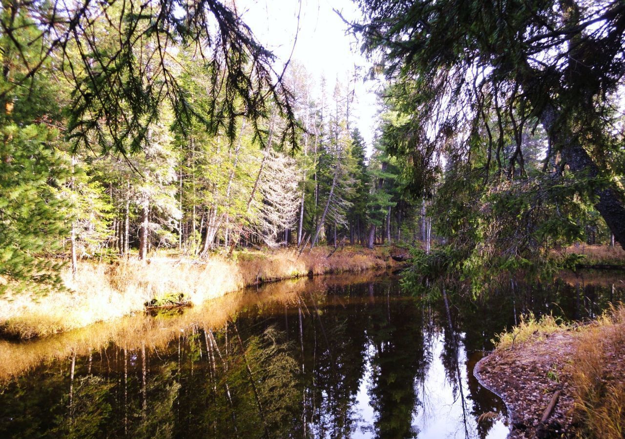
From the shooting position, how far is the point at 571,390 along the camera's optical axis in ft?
16.0

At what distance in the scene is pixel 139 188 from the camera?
36.3 feet

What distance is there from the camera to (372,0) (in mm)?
3514

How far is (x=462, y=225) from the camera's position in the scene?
4.13m

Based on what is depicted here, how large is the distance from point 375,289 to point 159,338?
1132 centimetres

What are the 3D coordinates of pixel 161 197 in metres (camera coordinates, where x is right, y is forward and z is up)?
(-5.93, 11.65, 0.85)

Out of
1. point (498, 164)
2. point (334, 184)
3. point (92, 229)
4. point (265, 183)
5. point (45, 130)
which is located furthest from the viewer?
point (334, 184)

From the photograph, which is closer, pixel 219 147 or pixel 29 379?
pixel 29 379

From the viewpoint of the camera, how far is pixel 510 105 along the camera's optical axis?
308 cm

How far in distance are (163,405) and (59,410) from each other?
167cm

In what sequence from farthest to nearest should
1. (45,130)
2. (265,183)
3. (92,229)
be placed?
(265,183) > (92,229) > (45,130)

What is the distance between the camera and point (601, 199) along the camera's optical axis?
3969mm

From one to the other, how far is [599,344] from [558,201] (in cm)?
435

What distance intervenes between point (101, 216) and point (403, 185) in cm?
1086

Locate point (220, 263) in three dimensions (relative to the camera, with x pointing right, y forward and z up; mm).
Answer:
(-4729, 15258, -2271)

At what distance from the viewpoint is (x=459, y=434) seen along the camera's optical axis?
4.99 m

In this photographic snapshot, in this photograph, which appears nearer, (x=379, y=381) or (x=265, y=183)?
(x=379, y=381)

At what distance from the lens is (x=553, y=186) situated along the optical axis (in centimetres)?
290

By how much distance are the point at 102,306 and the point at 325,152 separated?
850 inches

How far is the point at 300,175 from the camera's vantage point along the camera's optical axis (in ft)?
73.3

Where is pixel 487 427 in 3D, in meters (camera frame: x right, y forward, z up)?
(2.94, 4.99, -3.49)

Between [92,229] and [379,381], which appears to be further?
[92,229]

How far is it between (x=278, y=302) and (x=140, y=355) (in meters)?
6.33
